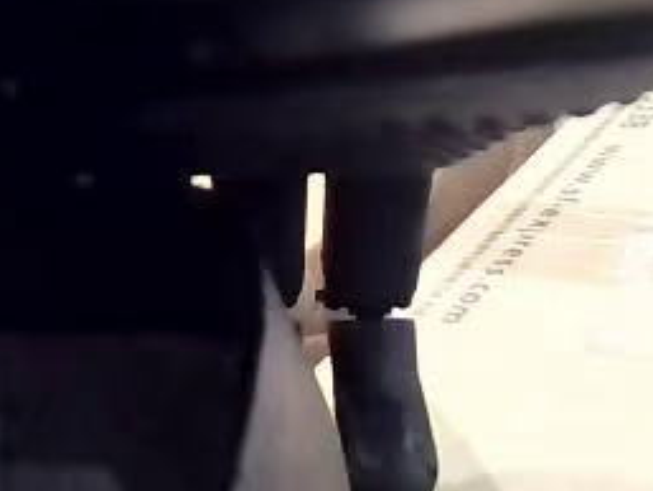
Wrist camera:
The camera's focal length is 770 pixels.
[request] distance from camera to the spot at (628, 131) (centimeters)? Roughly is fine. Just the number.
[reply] 28
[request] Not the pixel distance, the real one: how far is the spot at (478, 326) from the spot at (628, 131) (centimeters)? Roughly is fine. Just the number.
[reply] 10
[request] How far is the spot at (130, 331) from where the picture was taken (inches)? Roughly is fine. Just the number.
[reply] 4
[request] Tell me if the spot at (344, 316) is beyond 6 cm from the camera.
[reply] yes
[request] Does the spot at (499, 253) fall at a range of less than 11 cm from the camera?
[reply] no
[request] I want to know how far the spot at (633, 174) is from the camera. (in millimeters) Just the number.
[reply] 256
